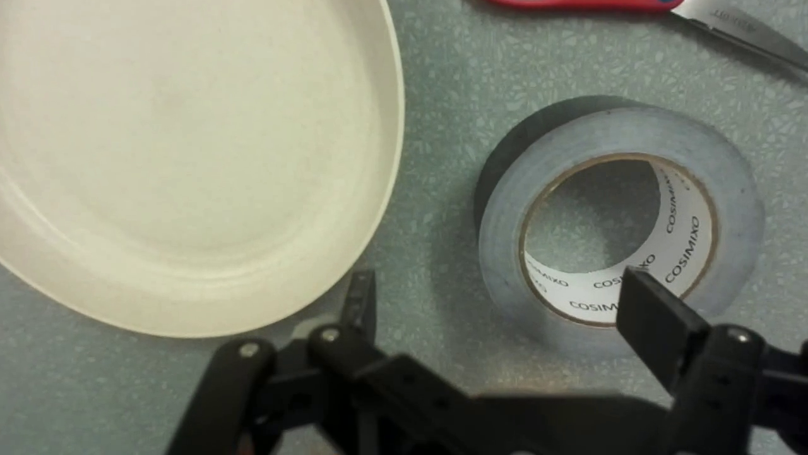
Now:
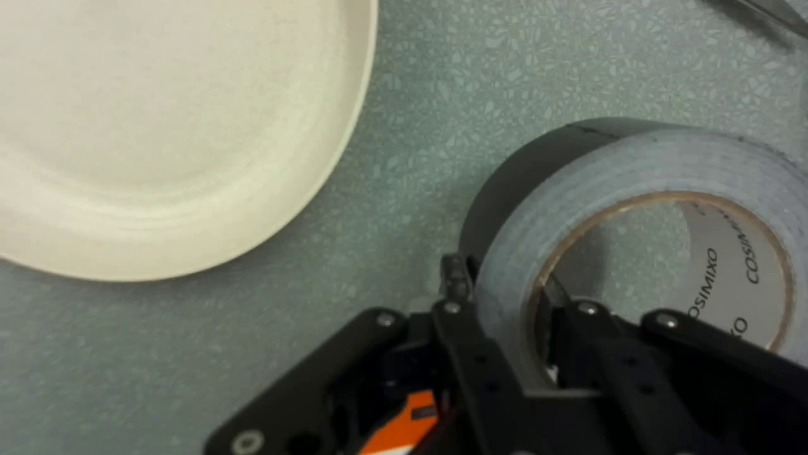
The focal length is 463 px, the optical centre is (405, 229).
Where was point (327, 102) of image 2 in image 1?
[365, 172]
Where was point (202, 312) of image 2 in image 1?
hidden
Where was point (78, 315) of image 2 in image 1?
[161, 362]
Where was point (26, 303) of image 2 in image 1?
[118, 353]
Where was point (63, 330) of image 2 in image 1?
[149, 375]
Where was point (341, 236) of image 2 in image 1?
[385, 285]
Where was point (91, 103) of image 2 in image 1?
[166, 184]
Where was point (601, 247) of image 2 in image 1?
hidden
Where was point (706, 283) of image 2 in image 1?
moved
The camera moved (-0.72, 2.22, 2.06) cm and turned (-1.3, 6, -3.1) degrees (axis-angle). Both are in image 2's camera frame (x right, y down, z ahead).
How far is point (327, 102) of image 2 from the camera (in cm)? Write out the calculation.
Match in image 1: (365, 172)
Lens distortion: small
Without the rotation = (365, 172) rotated by (1.3, -6, 3.1) degrees = (319, 157)
Shift in y = 157 - 102 = 55 px
Pixels from centre = 157 - 229 = -72 px
Depth = (focal length * move down - pixels from centre * move ahead) / shift = (463 * 2.22 - (-72) * 2.06) / 55 = (1027.86 - (-148.32)) / 55 = 1176.18 / 55 = 21.4 cm
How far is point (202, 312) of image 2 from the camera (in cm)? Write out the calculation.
Match in image 1: hidden, so can't triangulate
Estimated depth ≈ 27.5 cm
